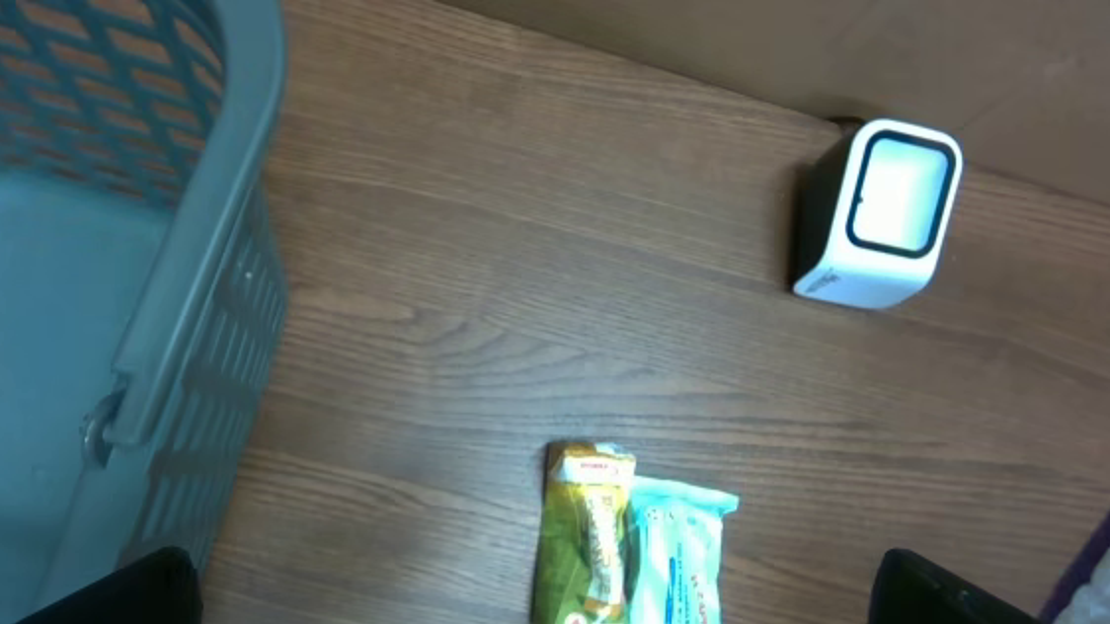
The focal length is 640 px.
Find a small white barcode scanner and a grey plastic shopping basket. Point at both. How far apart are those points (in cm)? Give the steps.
Small white barcode scanner: pixel (879, 188), depth ≈ 46.2 cm
Grey plastic shopping basket: pixel (89, 297), depth ≈ 42.3 cm
Offset across the image ≈ 55.3 cm
Depth offset = 46.2 - 42.3 = 3.9 cm
Straight-line distance = √(offset across the image² + depth offset²) = √(55.3² + 3.9²) = 55.4 cm
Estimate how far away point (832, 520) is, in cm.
49.4
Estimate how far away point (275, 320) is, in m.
0.393
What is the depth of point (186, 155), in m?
0.341
